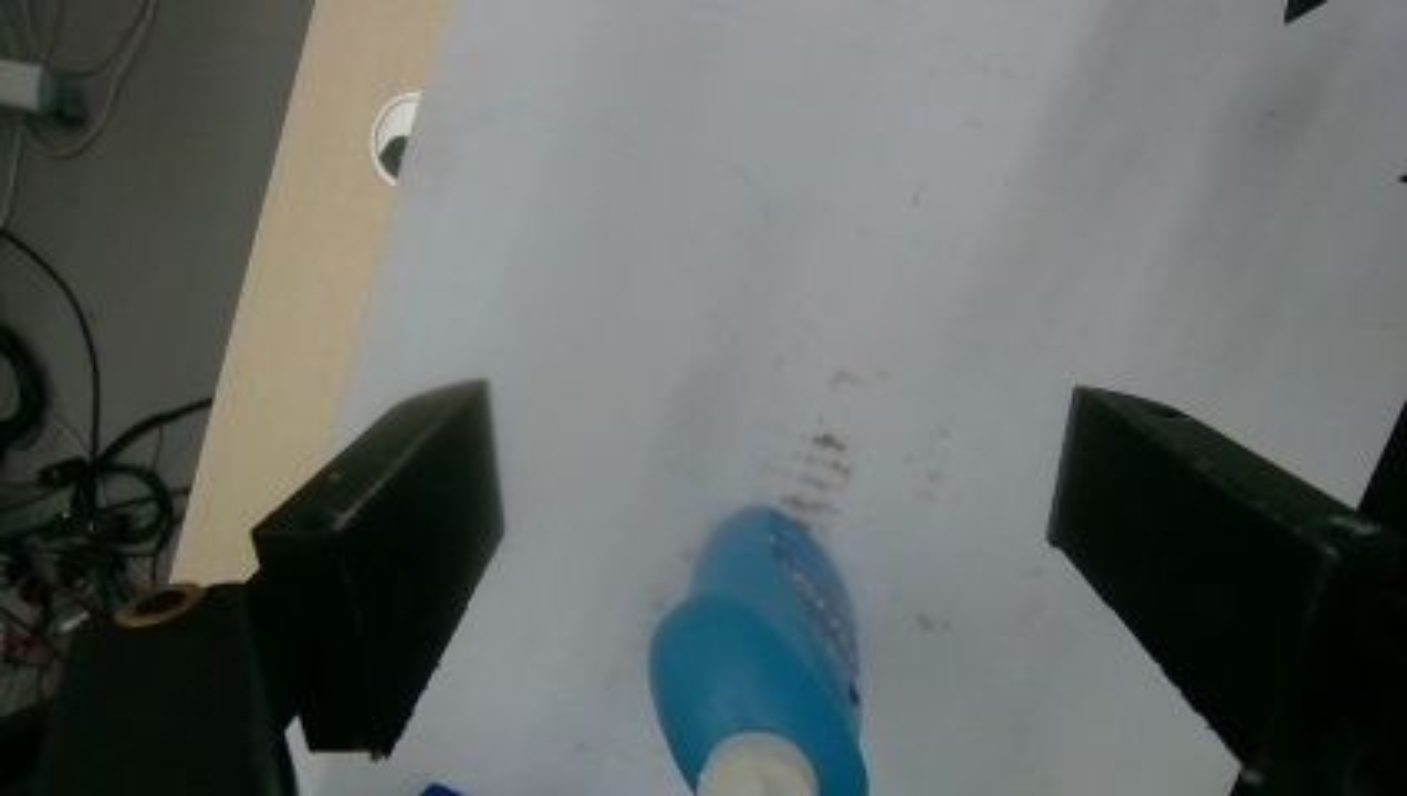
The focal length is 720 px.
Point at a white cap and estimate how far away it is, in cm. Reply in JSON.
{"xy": [758, 767], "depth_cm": 18.7}
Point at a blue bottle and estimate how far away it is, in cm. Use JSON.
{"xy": [754, 661], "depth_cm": 21.5}
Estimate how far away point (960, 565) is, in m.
0.358
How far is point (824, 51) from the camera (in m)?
0.354
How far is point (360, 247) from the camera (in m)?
0.405
